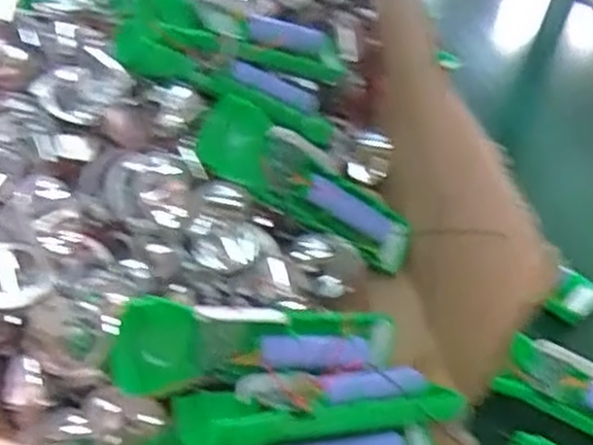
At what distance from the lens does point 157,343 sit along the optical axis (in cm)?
39.3

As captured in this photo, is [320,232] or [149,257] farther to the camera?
[320,232]

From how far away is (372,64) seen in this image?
594mm

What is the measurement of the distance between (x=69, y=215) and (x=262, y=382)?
0.135 metres

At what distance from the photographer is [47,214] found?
40.5 centimetres

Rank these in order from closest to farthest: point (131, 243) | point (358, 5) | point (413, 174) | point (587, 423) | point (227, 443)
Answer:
point (227, 443) < point (131, 243) < point (587, 423) < point (413, 174) < point (358, 5)

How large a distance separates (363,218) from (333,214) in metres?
0.023

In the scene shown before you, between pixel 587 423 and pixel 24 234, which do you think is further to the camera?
pixel 587 423

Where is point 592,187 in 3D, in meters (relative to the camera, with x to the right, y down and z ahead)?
(0.472, -0.055, 1.255)

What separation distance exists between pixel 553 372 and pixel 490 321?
0.293 ft

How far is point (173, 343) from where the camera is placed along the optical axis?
0.394 m

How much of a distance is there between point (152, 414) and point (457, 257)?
0.661 ft

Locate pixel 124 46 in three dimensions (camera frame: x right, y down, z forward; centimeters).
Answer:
(-10.2, -10.4, 47.8)

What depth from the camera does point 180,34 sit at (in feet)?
1.581

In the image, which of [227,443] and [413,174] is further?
[413,174]

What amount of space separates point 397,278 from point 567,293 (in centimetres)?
12.6

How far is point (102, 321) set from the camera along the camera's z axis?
405 millimetres

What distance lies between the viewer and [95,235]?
1.370 ft

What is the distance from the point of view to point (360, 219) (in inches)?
20.66

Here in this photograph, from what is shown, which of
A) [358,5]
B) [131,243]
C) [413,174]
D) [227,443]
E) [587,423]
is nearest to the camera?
[227,443]

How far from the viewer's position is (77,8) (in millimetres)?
502

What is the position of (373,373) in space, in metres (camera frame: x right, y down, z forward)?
(0.043, 0.084, 0.427)

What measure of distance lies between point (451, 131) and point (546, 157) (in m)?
0.783
